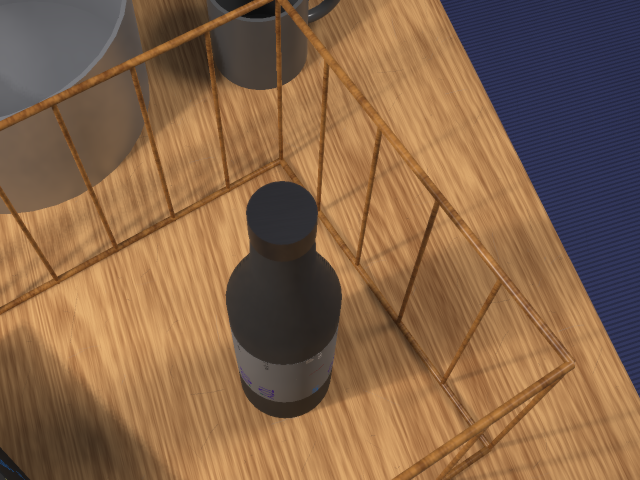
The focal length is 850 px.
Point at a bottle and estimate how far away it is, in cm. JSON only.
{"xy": [284, 304], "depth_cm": 40.2}
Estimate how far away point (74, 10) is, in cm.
68.5
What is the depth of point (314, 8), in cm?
66.8
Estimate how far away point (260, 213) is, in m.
0.356
